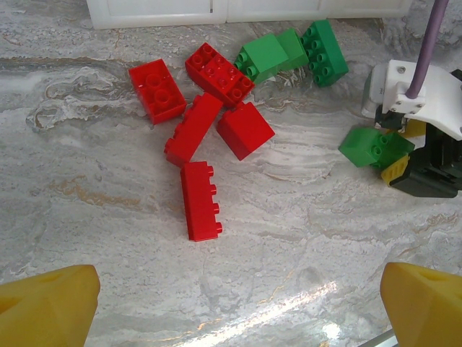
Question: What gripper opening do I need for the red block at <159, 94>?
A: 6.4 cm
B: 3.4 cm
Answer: B: 3.4 cm

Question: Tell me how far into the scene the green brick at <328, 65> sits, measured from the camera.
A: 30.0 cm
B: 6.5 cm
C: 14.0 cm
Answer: A: 30.0 cm

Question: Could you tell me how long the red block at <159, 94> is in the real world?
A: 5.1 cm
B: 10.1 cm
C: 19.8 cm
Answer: A: 5.1 cm

